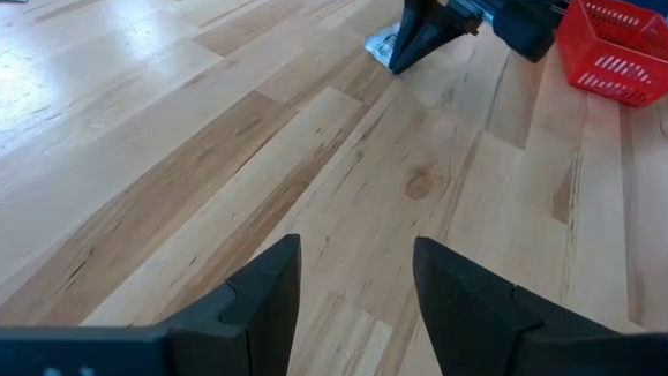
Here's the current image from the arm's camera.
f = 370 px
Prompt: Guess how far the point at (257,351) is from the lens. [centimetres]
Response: Approximately 6.0 centimetres.

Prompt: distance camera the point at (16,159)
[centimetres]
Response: 22.0 centimetres or so.

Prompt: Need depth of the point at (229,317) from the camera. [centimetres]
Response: About 6.0 centimetres.

